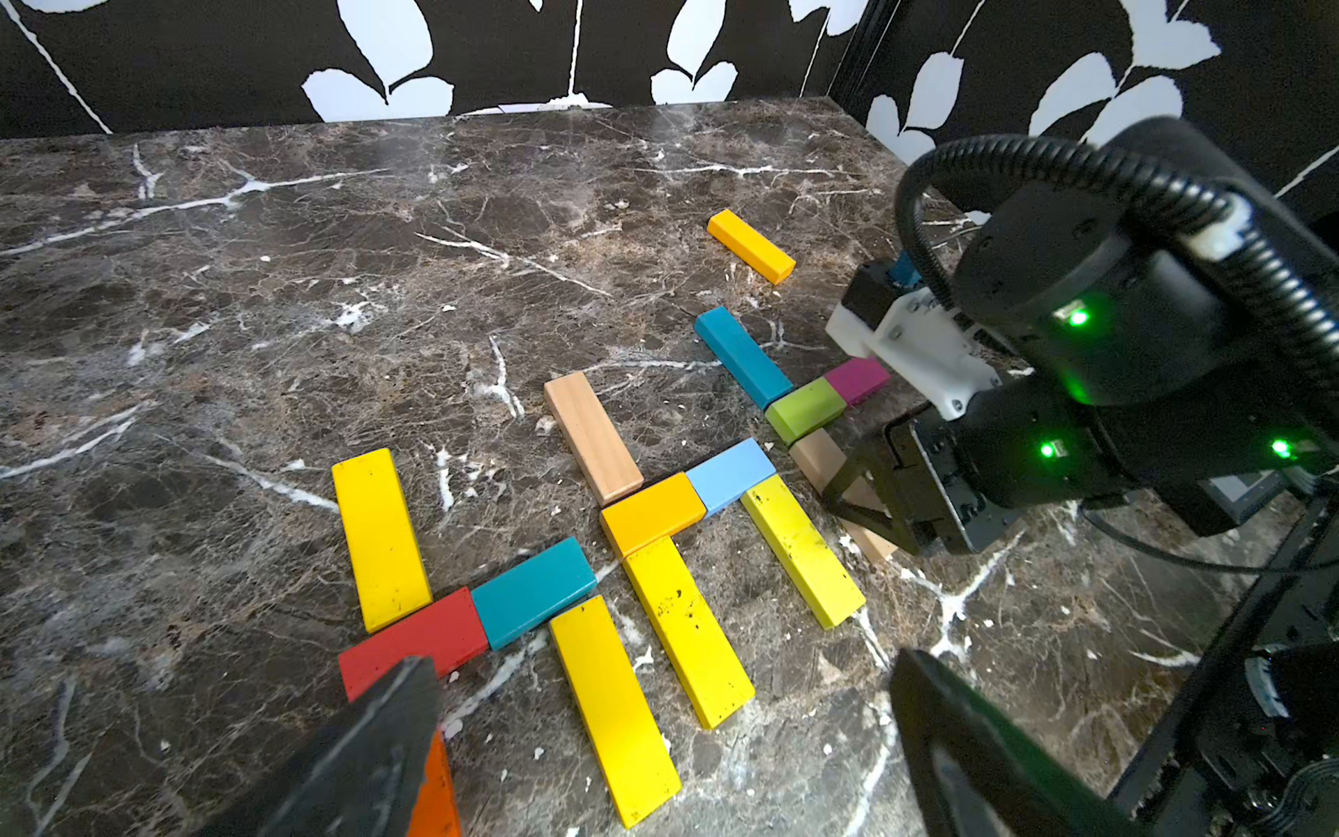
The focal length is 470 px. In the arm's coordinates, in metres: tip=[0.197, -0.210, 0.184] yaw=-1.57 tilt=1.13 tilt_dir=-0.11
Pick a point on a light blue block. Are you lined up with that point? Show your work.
Light blue block: at (741, 466)
Spot straight below the gripper: (585, 737)
Gap right in the image ~ 0.091 m
Gap up in the image ~ 0.144 m
Image right, in the arm's axes = (cos(yaw), sin(yaw)) = (cos(-1.57), sin(-1.57)) = (0.001, -1.000)
Image up, in the arm's axes = (-sin(yaw), cos(yaw)) = (1.000, 0.001)
Move = gap right * image right + gap up * image up = 0.091 * (0.001, -1.000) + 0.144 * (1.000, 0.001) = (0.144, -0.091) m
Goal = tip + move = (0.197, -0.210) + (0.144, -0.091) = (0.341, -0.301) m
Distance to move = sqrt(0.144**2 + (-0.091)**2) = 0.170 m
Lined up (within 0.02 m)? 0.170 >= 0.02, so no
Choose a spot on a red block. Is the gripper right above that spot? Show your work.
Red block: at (443, 635)
Spot straight below the gripper: (585, 737)
Gap right in the image ~ -0.073 m
Gap up in the image ~ 0.038 m
Image right, in the arm's axes = (cos(yaw), sin(yaw)) = (cos(-1.57), sin(-1.57)) = (0.001, -1.000)
Image up, in the arm's axes = (-sin(yaw), cos(yaw)) = (1.000, 0.001)
Move = gap right * image right + gap up * image up = -0.073 * (0.001, -1.000) + 0.038 * (1.000, 0.001) = (0.038, 0.073) m
Goal = tip + move = (0.197, -0.210) + (0.038, 0.073) = (0.235, -0.137) m
Distance to move = sqrt(0.038**2 + 0.073**2) = 0.082 m
Lined up (within 0.02 m)? 0.082 >= 0.02, so no
